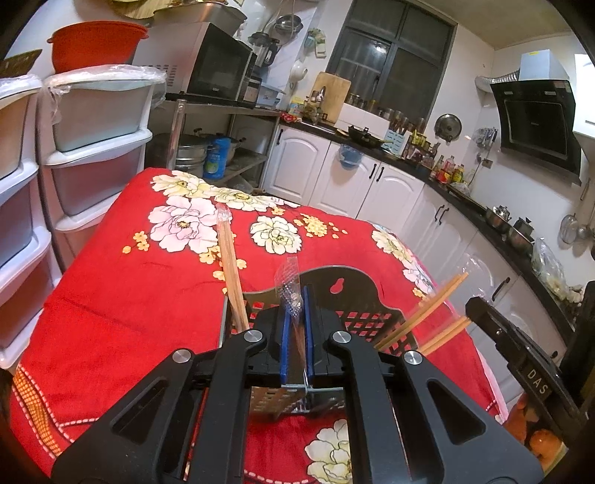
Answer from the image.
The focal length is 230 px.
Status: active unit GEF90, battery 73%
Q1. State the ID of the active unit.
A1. The active unit is GEF90.

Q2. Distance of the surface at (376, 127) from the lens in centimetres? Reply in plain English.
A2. That's 190cm.

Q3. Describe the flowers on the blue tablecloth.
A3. The tablecloth is red, not blue, and its flowers are pale pink and cream.

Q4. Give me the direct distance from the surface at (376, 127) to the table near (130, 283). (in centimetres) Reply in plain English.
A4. About 222cm.

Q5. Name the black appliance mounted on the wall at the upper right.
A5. a range hood

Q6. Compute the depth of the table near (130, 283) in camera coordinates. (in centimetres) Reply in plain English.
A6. It's roughly 25cm from the lens.

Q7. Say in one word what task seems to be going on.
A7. Sorting

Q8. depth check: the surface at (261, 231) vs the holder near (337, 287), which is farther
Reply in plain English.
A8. The surface at (261, 231) is farther.

